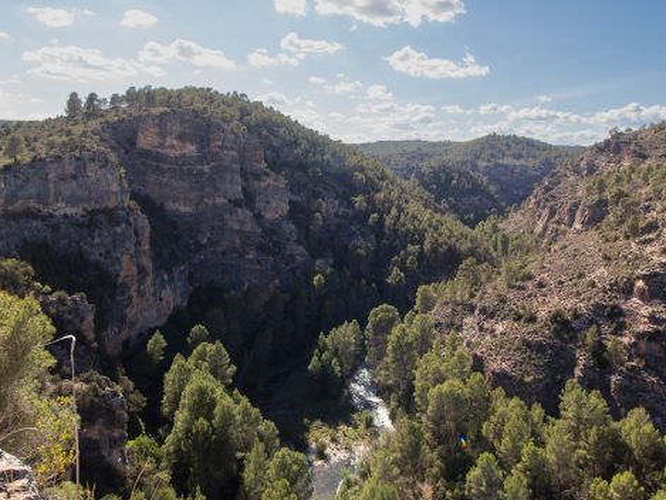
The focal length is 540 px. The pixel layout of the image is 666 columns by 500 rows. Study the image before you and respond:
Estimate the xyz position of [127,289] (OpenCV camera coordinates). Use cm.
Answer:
(-2620, 524, 7257)

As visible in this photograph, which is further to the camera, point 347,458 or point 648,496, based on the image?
point 347,458

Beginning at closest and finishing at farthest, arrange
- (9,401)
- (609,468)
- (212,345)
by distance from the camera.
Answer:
(9,401), (609,468), (212,345)

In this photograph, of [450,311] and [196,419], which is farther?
[450,311]

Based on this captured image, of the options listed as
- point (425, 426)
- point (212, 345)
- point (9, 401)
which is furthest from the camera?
point (212, 345)

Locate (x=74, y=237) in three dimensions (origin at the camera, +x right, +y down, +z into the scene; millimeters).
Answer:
(-31633, -1269, 70695)

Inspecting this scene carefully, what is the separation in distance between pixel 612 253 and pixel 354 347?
122ft

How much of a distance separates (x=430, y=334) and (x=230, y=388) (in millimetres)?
27410

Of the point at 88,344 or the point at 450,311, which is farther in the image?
the point at 450,311

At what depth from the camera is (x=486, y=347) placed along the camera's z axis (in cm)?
6112

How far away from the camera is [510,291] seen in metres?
68.9

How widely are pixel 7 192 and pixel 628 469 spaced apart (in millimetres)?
68153

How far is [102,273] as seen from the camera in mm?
70502

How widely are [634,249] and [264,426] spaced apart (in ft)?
148

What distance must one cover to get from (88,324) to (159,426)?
45.6 feet

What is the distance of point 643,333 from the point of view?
4982 centimetres

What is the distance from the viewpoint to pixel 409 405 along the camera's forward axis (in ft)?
220

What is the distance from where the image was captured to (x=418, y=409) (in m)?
62.2

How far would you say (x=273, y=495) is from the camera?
3498 cm

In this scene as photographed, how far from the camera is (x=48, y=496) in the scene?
6165 mm

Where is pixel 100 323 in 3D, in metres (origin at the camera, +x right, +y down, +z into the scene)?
(-27.63, 8.98, 67.66)

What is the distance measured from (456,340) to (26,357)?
55.8m

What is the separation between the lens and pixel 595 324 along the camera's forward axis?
53653 mm
